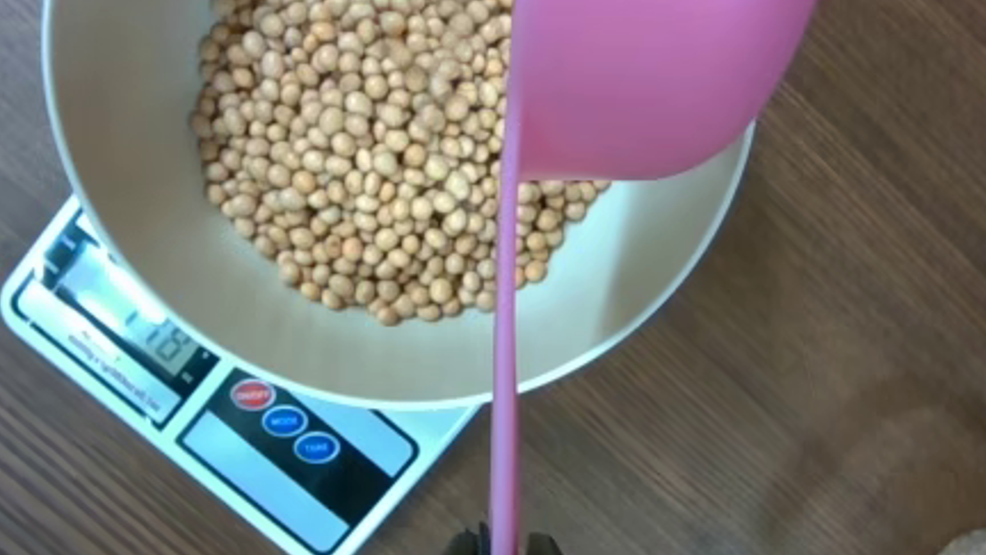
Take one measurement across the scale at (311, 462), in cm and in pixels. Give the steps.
True span ≈ 15.1 cm
Opposite edges: (48, 225), (402, 495)
Span in the image = √((402 - 48)² + (495 - 225)²) = 445 px
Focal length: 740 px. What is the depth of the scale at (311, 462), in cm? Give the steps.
Distance from the camera = focal length × true span / span in the image = 740 × 15.1 / 445 = 25.1 cm
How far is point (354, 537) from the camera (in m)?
0.259
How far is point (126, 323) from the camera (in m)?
0.251
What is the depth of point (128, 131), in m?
0.188
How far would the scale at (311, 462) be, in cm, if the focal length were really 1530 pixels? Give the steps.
Distance from the camera = focal length × true span / span in the image = 1530 × 15.1 / 445 = 51.9 cm
